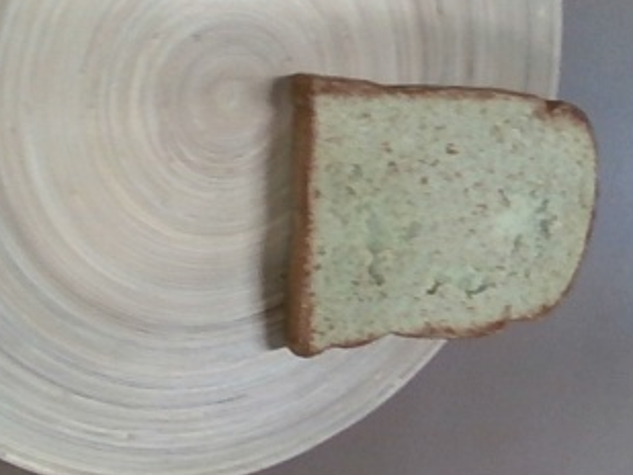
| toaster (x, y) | toaster not found |
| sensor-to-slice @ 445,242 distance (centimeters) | 34.2 |
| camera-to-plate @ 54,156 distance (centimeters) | 27.3 |
